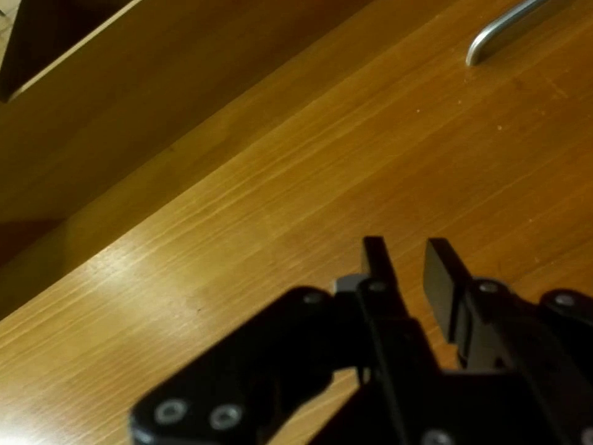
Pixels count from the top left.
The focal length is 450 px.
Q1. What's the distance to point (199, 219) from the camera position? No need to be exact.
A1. The z-distance from the camera to point (199, 219) is 36 cm.

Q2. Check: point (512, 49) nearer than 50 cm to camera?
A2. Yes.

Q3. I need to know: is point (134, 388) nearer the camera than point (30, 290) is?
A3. Yes.

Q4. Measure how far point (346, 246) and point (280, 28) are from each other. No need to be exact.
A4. Point (280, 28) lies at a distance from point (346, 246) of about 43 cm.

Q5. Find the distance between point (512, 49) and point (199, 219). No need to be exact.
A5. The distance of point (512, 49) from point (199, 219) is about 26 cm.

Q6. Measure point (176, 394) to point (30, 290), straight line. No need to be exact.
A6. Point (30, 290) lies at a distance from point (176, 394) of about 73 cm.

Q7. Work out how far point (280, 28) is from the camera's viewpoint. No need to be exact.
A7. The image puts point (280, 28) at a depth of 64 cm.

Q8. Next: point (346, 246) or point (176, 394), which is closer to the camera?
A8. Of point (346, 246) and point (176, 394), the camera is closer to point (176, 394).

